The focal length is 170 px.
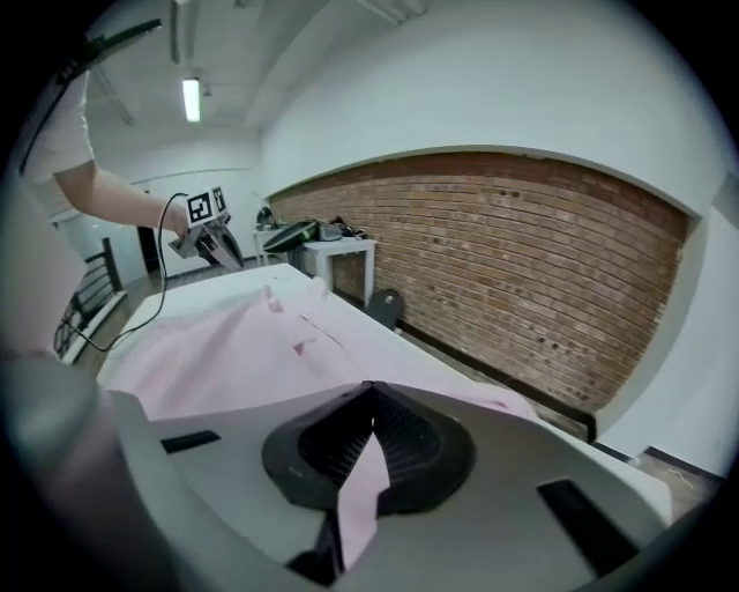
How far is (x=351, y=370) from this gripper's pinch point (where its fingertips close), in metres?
0.129

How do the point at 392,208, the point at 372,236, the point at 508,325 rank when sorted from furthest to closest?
the point at 372,236 → the point at 392,208 → the point at 508,325

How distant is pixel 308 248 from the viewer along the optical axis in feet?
4.003

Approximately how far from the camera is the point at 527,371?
34.98 inches

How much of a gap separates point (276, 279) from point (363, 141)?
4.509ft

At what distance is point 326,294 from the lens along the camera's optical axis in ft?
1.357

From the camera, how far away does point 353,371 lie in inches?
8.83

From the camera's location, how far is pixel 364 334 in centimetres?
30.0

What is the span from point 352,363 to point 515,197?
1152mm

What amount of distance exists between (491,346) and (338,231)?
4.783 ft

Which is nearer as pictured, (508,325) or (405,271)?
(508,325)

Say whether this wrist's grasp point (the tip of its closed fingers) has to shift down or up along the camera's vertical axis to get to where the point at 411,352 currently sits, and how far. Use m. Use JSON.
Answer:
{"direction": "down", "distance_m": 0.029}

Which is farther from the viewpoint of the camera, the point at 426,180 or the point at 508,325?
the point at 426,180

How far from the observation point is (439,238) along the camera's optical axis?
1125 millimetres

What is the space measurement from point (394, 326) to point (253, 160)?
4.542 m

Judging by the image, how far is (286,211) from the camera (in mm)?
2748

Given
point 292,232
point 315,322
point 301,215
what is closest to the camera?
point 315,322

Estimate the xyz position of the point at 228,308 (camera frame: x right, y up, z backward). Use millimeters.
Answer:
(-353, -20, -358)

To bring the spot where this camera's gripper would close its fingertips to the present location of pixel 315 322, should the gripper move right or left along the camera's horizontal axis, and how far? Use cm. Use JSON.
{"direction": "left", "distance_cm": 9.9}

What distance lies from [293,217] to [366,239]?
73.92 inches

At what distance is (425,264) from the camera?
1.260 metres

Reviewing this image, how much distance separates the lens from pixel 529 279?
78.9cm

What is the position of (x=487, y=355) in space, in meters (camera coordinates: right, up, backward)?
(0.832, -0.398, -1.083)

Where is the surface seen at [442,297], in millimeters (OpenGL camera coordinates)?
(526, 16, -1233)

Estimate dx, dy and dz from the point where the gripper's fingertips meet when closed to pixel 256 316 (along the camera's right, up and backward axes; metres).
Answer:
(-0.233, 0.019, -0.219)

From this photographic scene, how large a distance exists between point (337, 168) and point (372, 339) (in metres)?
1.780
